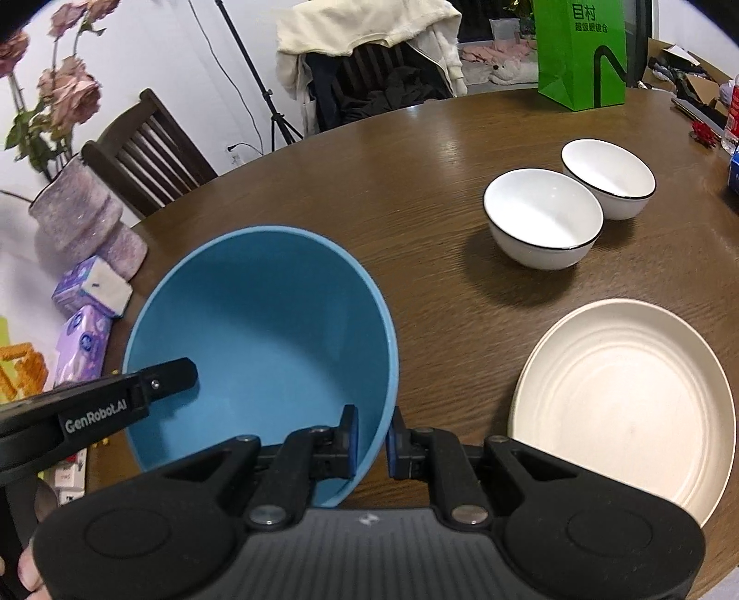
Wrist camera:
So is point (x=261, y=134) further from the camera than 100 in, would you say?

No.

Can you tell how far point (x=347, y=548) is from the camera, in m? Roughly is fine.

Approx. 0.05 m.

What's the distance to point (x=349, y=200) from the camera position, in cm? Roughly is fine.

Approx. 43 cm.

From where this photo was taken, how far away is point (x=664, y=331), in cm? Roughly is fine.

Approx. 21 cm.

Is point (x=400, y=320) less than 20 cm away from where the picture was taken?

No.

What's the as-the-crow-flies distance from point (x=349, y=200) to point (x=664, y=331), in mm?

Approx. 387 mm.

